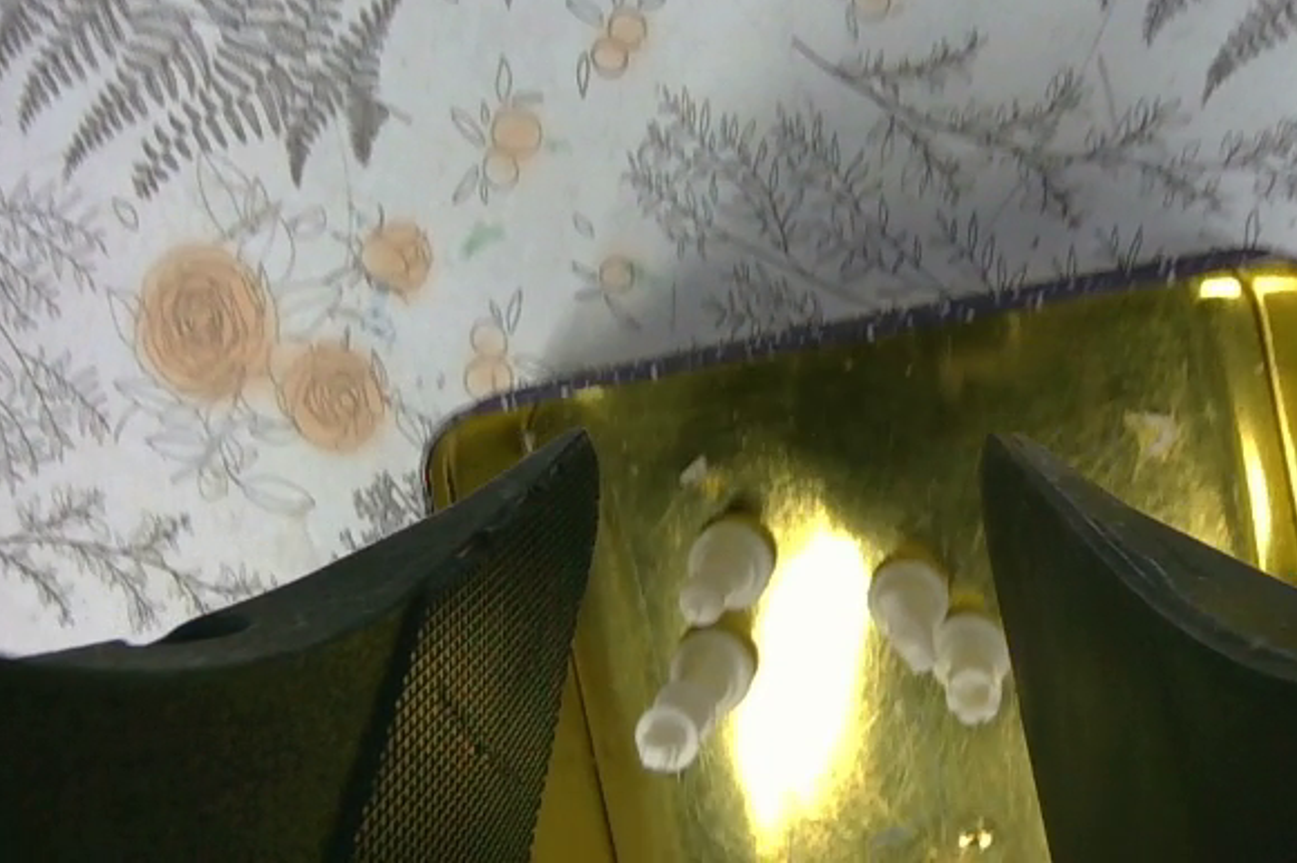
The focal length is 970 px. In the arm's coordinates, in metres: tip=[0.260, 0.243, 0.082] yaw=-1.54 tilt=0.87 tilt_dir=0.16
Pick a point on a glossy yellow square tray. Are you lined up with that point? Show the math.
Glossy yellow square tray: at (1172, 370)
Spot straight below the gripper: (843, 410)
Gap right in the image ≈ 0.072 m
Gap up in the image ≈ 0.009 m
Image right, in the arm's axes = (cos(yaw), sin(yaw)) = (cos(-1.54), sin(-1.54)) = (0.031, -1.000)
Image up, in the arm's axes = (-sin(yaw), cos(yaw)) = (1.000, 0.031)
Move = gap right × image right + gap up × image up = 0.072 × (0.031, -1.000) + 0.009 × (1.000, 0.031) = (0.011, -0.072) m
Goal = tip + move = (0.260, 0.243) + (0.011, -0.072) = (0.271, 0.171) m
Distance to move = √(0.011² + (-0.072)²) = 0.073 m
Lined up (within 0.02 m)? 0.073 ≥ 0.02, so no
